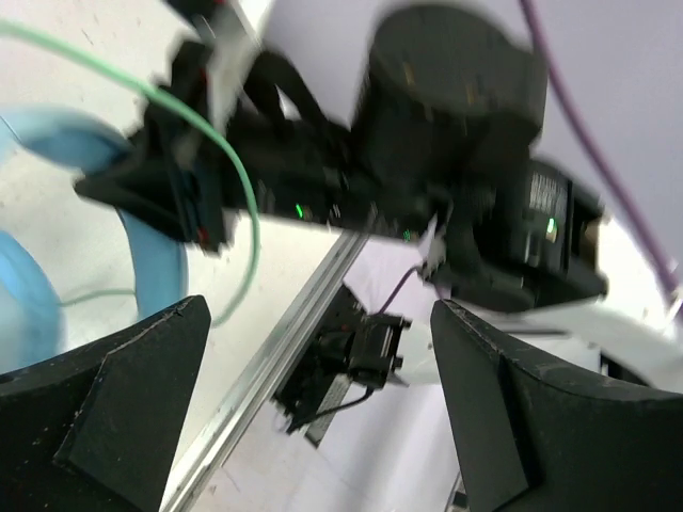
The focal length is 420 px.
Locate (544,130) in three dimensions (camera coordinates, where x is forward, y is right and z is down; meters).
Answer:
(0.512, 0.261, -0.160)

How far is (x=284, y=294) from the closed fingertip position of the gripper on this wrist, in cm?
41.2

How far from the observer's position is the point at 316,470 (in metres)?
0.563

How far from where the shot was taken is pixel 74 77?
395mm

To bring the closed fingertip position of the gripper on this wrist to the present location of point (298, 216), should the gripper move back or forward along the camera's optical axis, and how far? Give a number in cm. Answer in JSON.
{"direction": "forward", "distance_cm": 7.0}

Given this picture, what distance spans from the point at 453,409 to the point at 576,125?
0.496 metres

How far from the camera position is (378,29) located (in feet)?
0.491

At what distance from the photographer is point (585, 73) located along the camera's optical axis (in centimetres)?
45.8

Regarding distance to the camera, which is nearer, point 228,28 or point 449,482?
point 228,28

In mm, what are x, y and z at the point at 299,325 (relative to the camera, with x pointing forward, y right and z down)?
(572, -47, 90)

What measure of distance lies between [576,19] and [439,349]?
1.511 ft

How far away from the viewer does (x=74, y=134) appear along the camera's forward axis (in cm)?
18.7

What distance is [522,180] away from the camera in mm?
216

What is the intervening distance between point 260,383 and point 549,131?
1.545 ft

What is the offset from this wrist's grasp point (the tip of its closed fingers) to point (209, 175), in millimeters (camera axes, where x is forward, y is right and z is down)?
(35, -49, -54)

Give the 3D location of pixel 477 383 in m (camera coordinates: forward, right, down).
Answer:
(0.102, 0.035, 0.030)

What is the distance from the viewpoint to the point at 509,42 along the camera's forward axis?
0.505 ft

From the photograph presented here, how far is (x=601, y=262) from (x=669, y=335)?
0.243 feet

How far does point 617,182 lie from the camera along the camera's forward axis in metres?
0.516

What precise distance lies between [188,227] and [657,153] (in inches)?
20.77

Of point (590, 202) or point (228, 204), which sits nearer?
point (228, 204)

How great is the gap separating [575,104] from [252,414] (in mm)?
526

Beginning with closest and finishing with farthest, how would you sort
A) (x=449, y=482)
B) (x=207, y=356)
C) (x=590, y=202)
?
(x=590, y=202)
(x=207, y=356)
(x=449, y=482)

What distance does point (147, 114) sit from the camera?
17.6cm

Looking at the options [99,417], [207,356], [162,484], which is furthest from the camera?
[207,356]

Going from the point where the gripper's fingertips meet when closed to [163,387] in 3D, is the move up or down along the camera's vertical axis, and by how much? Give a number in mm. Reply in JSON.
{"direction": "down", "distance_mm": 18}
